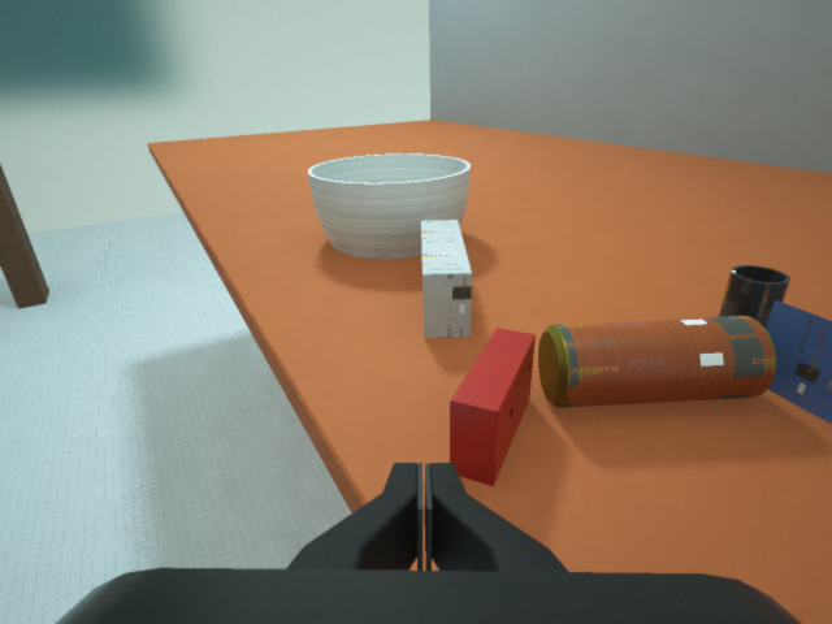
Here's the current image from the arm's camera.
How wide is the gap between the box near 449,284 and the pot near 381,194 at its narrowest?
About 0.03 m
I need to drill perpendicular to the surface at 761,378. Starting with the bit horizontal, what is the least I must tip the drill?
About 0 degrees
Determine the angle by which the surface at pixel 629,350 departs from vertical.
About 49 degrees
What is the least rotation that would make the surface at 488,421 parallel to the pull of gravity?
About 0 degrees
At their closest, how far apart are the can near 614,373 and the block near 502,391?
About 0.01 m
